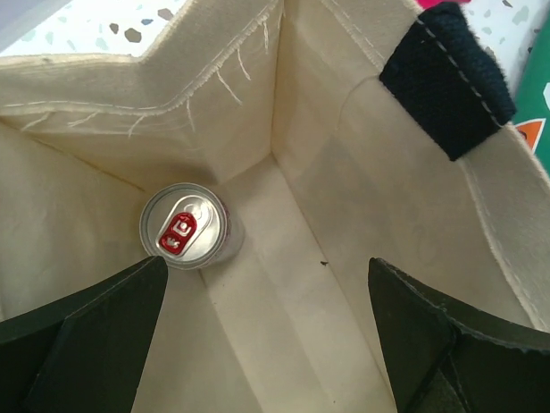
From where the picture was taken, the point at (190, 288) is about 29.8 centimetres away.
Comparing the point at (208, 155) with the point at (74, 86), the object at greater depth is the point at (208, 155).
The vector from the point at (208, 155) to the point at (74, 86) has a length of 10.1 centimetres.
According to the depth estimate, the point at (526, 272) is 10.3 centimetres from the camera.
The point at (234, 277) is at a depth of 33.4 centimetres.
